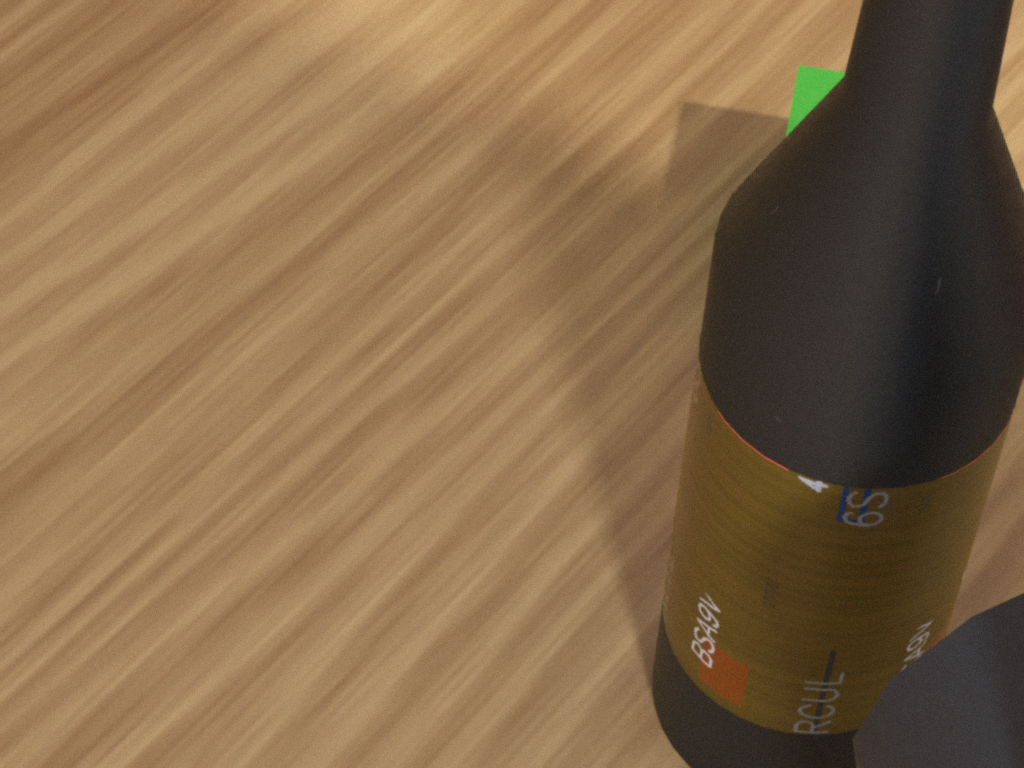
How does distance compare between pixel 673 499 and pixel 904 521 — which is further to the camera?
pixel 673 499

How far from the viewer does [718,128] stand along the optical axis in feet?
2.848

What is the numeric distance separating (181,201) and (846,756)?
29.3 centimetres

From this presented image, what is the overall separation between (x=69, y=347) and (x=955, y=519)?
1.011 feet

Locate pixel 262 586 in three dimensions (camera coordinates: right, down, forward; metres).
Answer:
(-0.072, 0.059, 0.749)

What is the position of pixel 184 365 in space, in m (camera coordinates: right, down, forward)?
(-0.101, -0.006, 0.798)

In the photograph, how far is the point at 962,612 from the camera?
2.465 feet

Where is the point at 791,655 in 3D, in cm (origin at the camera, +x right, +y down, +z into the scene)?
(7.0, 6.8, 65.0)

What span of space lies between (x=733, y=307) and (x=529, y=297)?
0.812 ft

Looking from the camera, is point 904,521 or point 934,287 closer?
point 934,287

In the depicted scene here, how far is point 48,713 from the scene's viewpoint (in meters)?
0.721

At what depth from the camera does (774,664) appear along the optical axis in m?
0.655

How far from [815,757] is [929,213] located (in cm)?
19.8

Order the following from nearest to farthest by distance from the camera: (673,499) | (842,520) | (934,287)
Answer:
(934,287) → (842,520) → (673,499)

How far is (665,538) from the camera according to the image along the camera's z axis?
2.507 ft

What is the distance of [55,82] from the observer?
0.871 m

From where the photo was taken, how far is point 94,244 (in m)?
0.827

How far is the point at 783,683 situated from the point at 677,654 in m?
0.039

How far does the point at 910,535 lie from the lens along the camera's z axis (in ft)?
2.000

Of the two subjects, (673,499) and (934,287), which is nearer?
(934,287)

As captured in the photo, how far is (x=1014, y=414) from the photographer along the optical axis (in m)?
0.797

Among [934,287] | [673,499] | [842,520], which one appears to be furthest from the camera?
[673,499]

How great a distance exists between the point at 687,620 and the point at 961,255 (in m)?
0.160
